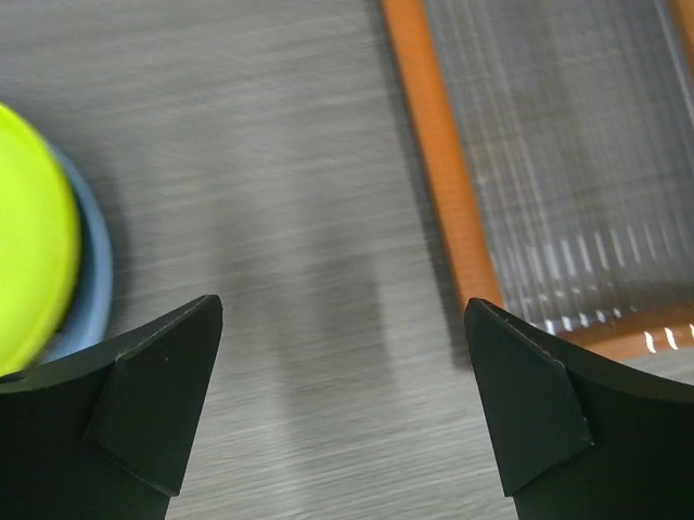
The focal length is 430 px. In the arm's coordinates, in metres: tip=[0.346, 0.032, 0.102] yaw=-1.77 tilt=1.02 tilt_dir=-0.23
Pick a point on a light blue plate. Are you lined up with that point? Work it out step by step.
Light blue plate: at (82, 329)
Spot straight below the gripper: (337, 314)
Error right in the image ≈ -0.127 m
Error up in the image ≈ -0.009 m
Image right, in the arm's axes = (cos(yaw), sin(yaw)) = (cos(-1.77), sin(-1.77)) = (-0.198, -0.980)
Image up, in the arm's axes = (-sin(yaw), cos(yaw)) = (0.980, -0.198)
Move = error right × image right + error up × image up = -0.127 × (-0.198, -0.980) + (-0.009) × (0.980, -0.198) = (0.016, 0.126) m
Target = tip + move = (0.346, 0.032) + (0.016, 0.126) = (0.362, 0.158) m
Length of the move = √(0.016² + 0.126²) = 0.127 m
Lined up (within 0.02 m)? 0.127 ≥ 0.02, so no
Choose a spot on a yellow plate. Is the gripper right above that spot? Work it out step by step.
Yellow plate: at (39, 217)
Spot straight below the gripper: (337, 314)
Error right in the image ≈ -0.144 m
Error up in the image ≈ 0.044 m
Image right, in the arm's axes = (cos(yaw), sin(yaw)) = (cos(-1.77), sin(-1.77)) = (-0.198, -0.980)
Image up, in the arm's axes = (-sin(yaw), cos(yaw)) = (0.980, -0.198)
Move = error right × image right + error up × image up = -0.144 × (-0.198, -0.980) + 0.044 × (0.980, -0.198) = (0.072, 0.132) m
Target = tip + move = (0.346, 0.032) + (0.072, 0.132) = (0.418, 0.164) m
Length of the move = √(0.072² + 0.132²) = 0.150 m
Lined up (within 0.02 m)? 0.150 ≥ 0.02, so no
